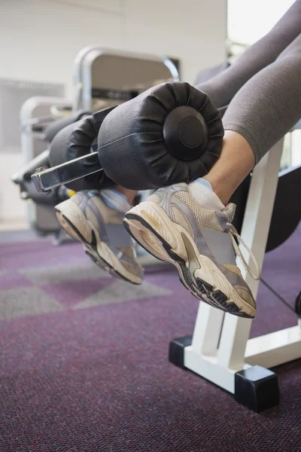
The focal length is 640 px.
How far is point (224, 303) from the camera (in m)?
0.95
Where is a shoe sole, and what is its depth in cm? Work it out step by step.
Location: (183, 258)
Edges: (131, 209), (253, 317)
Size in pixels = sqrt((253 - 131)**2 + (317 - 209)**2) = 163 px
True size ~ 24.0 cm
Distance from the camera = focal length * true size / size in pixels = 640 * 24.0 / 163 = 94.2 cm
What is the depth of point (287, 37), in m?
1.31
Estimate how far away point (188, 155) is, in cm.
98.4
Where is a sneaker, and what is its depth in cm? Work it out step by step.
Location: (195, 247)
Edges: (148, 199), (255, 312)
Size in pixels = sqrt((255 - 148)**2 + (312 - 199)**2) = 156 px
True size ~ 23.2 cm
Distance from the camera = focal length * true size / size in pixels = 640 * 23.2 / 156 = 95.2 cm
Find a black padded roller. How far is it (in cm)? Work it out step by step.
Location: (161, 138)
Edges: (99, 160), (220, 115)
Size in pixels = sqrt((220 - 99)**2 + (160 - 115)**2) = 129 px
True size ~ 19.6 cm
Distance from the camera = focal length * true size / size in pixels = 640 * 19.6 / 129 = 97.2 cm
